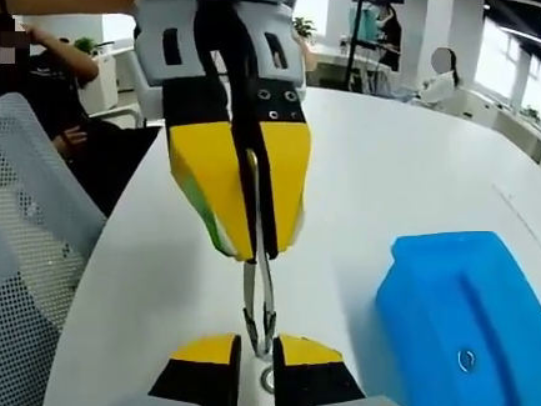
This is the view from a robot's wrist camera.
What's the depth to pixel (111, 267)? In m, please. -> 0.177 m or so.
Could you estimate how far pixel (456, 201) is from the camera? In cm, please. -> Somewhere near 29.5 cm.
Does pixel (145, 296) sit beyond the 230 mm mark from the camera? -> No.
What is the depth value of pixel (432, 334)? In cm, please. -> 10.8 cm, roughly.
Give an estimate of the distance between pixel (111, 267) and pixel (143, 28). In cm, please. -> Around 17.2 cm, point to point.
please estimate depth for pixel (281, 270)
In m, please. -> 0.194 m or so.
